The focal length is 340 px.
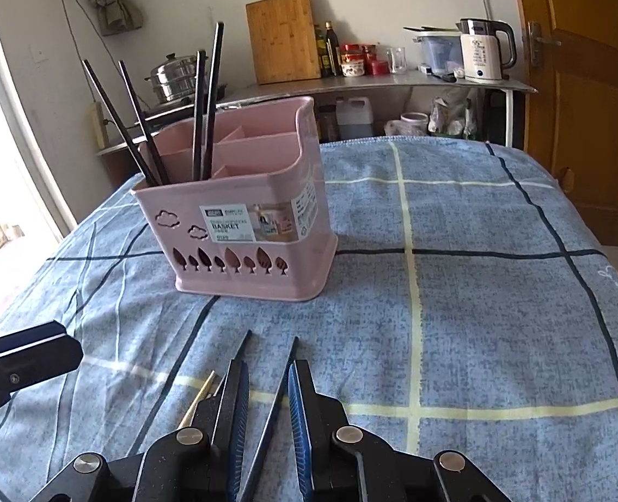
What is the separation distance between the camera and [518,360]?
17.9cm

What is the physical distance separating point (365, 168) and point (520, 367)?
33.9 centimetres

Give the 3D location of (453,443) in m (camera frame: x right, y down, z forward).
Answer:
(0.082, 0.100, 0.148)

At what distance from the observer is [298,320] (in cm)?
24.3

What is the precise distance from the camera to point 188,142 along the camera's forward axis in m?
0.298

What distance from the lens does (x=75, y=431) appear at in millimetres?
176

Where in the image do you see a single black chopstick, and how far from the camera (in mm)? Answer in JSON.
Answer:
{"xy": [258, 457], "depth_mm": 159}

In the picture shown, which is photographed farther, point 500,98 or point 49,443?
point 500,98

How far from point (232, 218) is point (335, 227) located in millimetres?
131

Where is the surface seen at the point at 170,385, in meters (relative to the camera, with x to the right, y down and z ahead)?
(-0.097, 0.095, 0.208)

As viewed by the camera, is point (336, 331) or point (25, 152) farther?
point (25, 152)

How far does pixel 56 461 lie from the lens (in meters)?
0.153

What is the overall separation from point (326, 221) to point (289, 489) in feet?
0.707

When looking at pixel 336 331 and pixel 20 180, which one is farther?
pixel 20 180

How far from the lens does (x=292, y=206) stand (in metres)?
0.221

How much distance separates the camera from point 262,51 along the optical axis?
1.344 m

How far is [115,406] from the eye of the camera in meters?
0.195

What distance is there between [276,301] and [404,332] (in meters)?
0.105
